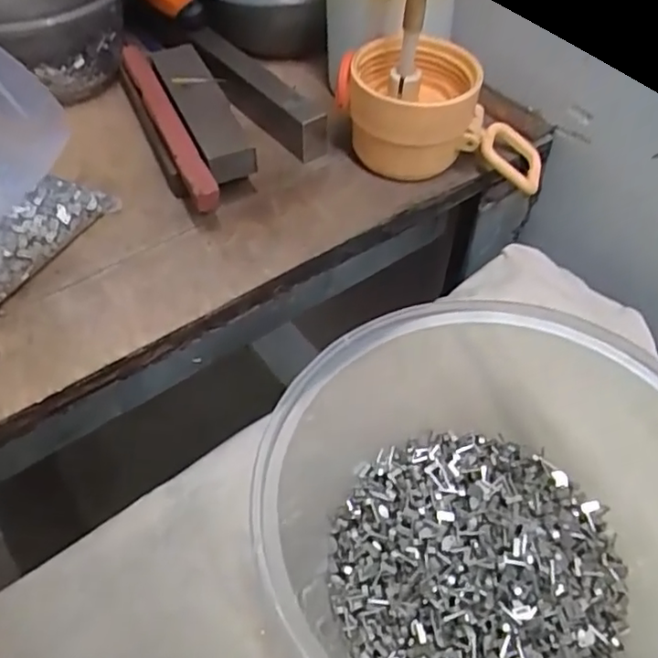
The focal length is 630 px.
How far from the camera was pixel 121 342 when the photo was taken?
266 mm

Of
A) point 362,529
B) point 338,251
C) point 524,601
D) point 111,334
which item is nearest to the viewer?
point 524,601

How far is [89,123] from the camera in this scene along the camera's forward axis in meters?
0.372

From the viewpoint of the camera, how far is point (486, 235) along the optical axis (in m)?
0.373

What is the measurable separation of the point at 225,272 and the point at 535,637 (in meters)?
0.192

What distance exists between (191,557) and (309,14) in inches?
11.87

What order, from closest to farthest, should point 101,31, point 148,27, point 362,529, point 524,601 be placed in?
point 524,601
point 362,529
point 101,31
point 148,27

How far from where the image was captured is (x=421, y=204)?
319 millimetres

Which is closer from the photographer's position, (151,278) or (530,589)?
(530,589)

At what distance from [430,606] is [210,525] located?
89 mm

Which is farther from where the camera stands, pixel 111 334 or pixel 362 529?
pixel 111 334

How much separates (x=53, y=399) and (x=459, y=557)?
168 millimetres

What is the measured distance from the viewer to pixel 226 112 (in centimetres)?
34.4

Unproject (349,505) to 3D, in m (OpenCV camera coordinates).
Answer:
(0.008, 0.067, 0.238)

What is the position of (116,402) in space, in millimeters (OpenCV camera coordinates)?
(-103, 36, 306)

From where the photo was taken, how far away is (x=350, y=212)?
0.311 m

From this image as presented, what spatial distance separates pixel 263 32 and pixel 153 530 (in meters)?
0.295

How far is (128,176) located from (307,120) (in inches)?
3.94

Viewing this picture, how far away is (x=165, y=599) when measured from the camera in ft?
0.748

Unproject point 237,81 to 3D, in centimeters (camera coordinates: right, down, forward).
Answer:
(-5.0, -13.5, 34.4)

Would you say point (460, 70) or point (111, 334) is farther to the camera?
point (460, 70)

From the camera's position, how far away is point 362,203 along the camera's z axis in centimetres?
31.5

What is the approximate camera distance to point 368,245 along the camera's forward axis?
31.6 centimetres
